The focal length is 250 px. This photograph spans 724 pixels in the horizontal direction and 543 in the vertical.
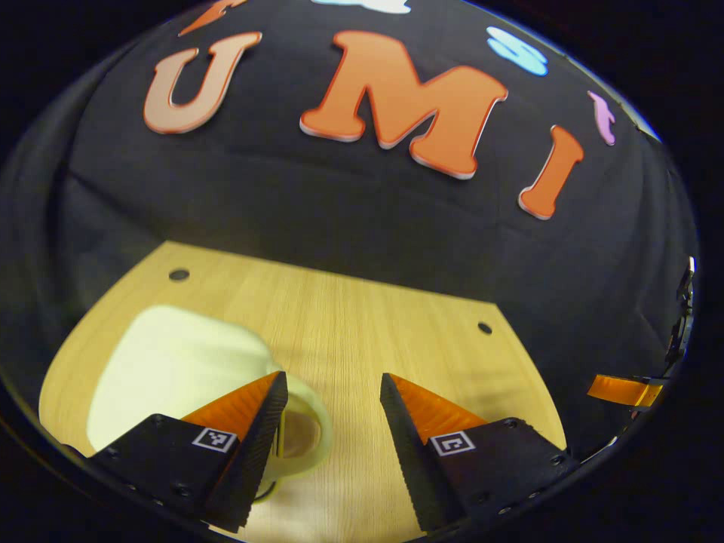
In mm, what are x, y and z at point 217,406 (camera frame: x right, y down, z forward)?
(-65, 71, 80)

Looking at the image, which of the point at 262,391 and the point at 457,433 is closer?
the point at 457,433

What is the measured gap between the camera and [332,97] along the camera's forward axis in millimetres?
346

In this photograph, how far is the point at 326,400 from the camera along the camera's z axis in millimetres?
338

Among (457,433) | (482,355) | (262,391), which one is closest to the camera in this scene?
(457,433)

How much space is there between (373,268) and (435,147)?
37.6cm

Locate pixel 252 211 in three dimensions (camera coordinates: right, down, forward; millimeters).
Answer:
(-270, -173, 540)

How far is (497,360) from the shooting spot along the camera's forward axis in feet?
1.503

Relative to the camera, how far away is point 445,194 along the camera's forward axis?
1.564ft

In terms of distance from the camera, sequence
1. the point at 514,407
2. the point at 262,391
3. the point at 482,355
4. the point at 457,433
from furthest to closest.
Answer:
the point at 482,355 → the point at 514,407 → the point at 262,391 → the point at 457,433

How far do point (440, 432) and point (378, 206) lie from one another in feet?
1.646

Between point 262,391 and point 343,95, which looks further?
point 343,95

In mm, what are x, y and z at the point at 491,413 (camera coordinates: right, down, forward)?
(253, 297, 330)

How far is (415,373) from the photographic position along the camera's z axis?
423 millimetres

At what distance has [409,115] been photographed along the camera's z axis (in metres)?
0.349

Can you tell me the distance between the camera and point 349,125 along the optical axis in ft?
1.271

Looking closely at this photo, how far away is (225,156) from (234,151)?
0.085ft

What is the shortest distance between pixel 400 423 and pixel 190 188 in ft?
2.212

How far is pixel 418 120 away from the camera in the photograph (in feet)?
1.164

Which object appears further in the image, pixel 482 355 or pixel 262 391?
pixel 482 355

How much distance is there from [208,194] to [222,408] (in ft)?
1.968

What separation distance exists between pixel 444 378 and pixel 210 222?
70.6cm

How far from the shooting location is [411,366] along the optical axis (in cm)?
43.8
